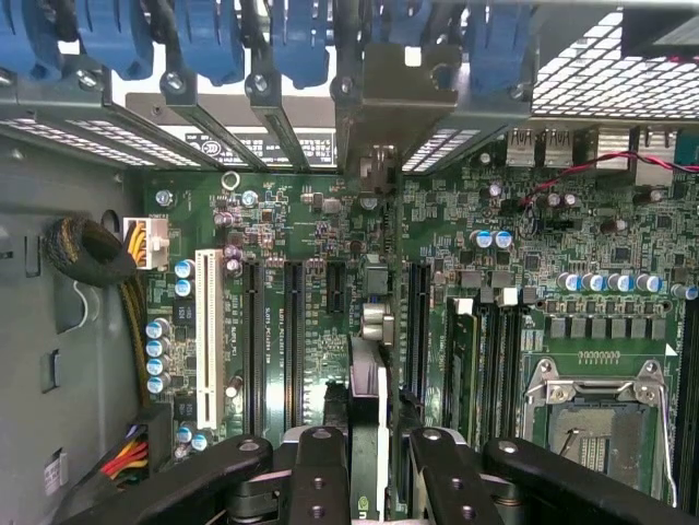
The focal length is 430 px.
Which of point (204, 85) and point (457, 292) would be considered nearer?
point (204, 85)

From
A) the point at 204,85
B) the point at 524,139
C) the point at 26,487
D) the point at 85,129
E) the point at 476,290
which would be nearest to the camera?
the point at 204,85

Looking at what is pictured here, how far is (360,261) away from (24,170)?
5.44 inches

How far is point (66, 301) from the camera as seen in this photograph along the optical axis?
164mm

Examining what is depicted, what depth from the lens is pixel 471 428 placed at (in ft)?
0.70

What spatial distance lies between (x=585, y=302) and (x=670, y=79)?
11.8 centimetres

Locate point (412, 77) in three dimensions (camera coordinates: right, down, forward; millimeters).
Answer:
(15, -45, 101)

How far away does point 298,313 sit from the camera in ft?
0.70

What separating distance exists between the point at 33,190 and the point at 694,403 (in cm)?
31.2

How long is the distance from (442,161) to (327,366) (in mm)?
114

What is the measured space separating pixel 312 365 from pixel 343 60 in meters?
0.15

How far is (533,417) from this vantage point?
221mm

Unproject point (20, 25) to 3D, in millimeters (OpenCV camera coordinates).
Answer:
(-67, -49, 87)

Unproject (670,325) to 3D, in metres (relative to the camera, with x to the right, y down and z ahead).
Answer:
(0.166, 0.030, 0.220)

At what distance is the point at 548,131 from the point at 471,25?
0.12 metres

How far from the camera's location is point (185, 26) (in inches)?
3.38

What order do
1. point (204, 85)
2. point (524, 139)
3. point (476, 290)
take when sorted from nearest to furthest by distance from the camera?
1. point (204, 85)
2. point (524, 139)
3. point (476, 290)

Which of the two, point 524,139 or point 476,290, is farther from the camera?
point 476,290

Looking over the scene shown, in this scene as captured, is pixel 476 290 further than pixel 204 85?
Yes

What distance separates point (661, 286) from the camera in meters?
0.21

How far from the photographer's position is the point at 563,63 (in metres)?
0.12

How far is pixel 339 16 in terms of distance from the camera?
93 millimetres

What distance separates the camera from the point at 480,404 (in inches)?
8.66
